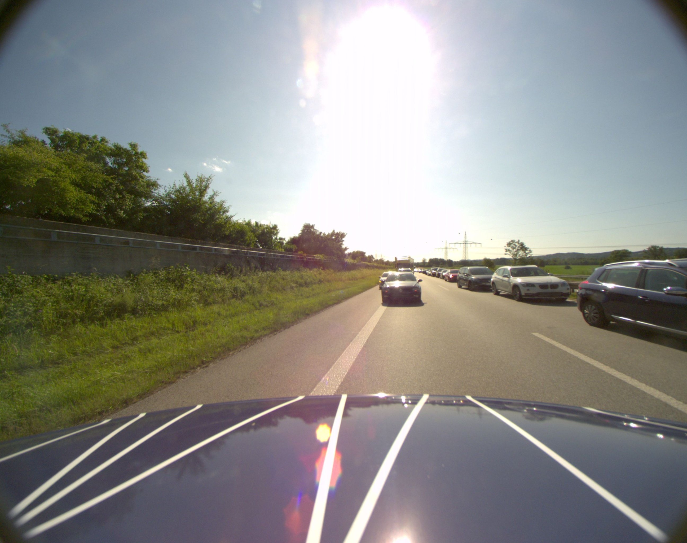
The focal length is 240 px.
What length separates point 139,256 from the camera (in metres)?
8.06

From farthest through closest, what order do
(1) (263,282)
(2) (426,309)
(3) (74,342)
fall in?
(1) (263,282) → (2) (426,309) → (3) (74,342)

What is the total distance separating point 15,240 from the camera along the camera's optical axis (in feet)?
18.0

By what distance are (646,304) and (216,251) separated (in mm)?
13197

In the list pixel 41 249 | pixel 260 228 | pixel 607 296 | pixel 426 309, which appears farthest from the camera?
pixel 260 228

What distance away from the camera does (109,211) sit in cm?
862

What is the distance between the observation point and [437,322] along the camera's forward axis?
24.3ft

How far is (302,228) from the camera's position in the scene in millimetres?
26597

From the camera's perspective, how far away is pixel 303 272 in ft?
63.3

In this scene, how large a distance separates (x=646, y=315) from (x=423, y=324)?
430cm

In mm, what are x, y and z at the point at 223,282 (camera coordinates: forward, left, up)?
(10354, 5209, -362)

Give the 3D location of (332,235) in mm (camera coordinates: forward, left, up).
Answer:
(33782, 1746, 5365)

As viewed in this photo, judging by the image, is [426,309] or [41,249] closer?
[41,249]

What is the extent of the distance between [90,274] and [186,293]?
2.43 meters

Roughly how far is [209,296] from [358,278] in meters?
25.0

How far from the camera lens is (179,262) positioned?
9.46 metres

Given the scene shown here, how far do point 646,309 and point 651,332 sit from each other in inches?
16.4

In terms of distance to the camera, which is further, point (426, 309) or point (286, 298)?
point (286, 298)

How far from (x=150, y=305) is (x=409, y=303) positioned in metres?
10.1

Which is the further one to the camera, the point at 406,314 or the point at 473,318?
the point at 406,314

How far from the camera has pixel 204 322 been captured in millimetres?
7704

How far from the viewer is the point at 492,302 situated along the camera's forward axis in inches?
437

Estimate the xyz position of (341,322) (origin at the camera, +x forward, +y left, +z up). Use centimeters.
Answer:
(800, 10, -160)
